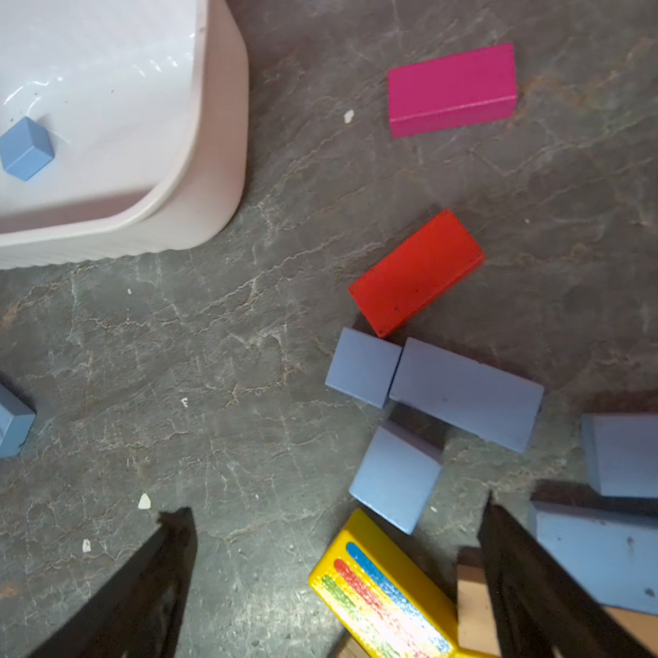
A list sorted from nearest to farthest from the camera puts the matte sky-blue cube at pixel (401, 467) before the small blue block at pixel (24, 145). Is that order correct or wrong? correct
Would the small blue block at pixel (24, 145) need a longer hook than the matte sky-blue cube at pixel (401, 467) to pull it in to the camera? yes
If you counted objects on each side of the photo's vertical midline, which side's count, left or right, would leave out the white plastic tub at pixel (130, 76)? right
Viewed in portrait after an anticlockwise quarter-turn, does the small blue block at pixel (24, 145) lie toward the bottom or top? bottom
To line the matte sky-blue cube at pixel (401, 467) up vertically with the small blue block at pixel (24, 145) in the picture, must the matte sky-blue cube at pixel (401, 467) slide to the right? no
